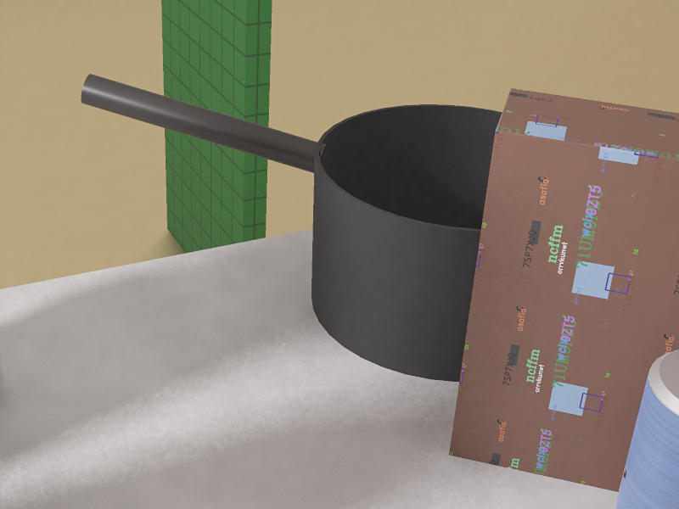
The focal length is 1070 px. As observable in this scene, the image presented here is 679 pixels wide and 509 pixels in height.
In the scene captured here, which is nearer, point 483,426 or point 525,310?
point 525,310

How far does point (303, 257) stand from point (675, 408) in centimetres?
38.8

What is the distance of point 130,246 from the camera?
6.997 feet

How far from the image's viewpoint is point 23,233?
2151 millimetres

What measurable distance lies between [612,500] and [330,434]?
6.65 inches

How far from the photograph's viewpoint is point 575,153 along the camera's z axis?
526 mm

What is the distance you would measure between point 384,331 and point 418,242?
0.074m

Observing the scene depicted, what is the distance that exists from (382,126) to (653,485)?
375 mm

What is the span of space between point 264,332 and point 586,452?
0.787ft

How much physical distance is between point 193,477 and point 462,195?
34.5 centimetres

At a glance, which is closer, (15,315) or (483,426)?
(483,426)

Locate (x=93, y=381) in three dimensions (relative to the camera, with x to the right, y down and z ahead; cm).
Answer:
(-15.7, 8.1, 67.9)

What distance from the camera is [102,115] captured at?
2686mm

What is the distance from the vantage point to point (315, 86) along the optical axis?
294.8 cm

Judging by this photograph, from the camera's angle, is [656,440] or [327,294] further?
[327,294]

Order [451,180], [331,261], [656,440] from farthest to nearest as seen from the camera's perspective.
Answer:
1. [451,180]
2. [331,261]
3. [656,440]

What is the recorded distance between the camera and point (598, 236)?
54.4 cm

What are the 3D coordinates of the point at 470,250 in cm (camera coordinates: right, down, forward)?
(8.0, -0.2, 64.8)

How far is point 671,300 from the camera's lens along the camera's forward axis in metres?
0.550

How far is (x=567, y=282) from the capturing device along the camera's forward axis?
56.1cm

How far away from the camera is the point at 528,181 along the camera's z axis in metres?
0.540

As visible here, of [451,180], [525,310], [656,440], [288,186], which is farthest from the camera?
[288,186]

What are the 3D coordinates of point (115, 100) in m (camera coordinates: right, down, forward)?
(-0.154, -0.106, 0.736)
